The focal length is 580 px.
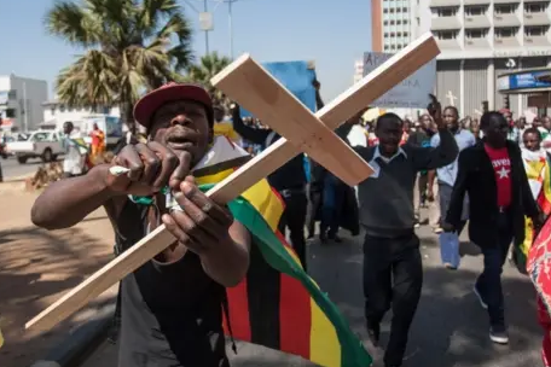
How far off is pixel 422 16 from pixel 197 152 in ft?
229

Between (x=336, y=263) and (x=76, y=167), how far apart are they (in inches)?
298

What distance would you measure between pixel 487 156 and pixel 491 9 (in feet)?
214

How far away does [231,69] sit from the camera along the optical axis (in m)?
1.05

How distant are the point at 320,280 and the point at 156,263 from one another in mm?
4679

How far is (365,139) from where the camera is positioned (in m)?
9.66

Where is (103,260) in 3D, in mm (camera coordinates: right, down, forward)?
(-2142, 953, 7190)

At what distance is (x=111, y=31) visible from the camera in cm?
1484

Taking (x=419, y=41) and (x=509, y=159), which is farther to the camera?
(x=509, y=159)

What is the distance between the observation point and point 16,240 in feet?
27.6

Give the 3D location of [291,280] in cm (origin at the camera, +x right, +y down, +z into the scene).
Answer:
(7, 40, 244)

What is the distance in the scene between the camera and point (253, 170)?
4.00 ft

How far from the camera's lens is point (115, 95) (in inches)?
571

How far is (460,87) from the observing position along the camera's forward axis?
63.5 meters

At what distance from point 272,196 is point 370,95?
1333 millimetres

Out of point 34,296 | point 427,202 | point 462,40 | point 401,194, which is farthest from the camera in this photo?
point 462,40

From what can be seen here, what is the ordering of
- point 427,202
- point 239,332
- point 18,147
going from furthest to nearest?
1. point 18,147
2. point 427,202
3. point 239,332

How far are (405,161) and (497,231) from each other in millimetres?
1137

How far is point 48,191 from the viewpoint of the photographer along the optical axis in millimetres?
1700

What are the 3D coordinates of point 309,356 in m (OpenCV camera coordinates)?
(0.15, 0.77, 2.62)

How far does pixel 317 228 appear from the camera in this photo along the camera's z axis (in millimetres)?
10015

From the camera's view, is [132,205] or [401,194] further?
[401,194]

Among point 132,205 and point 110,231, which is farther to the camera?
point 110,231
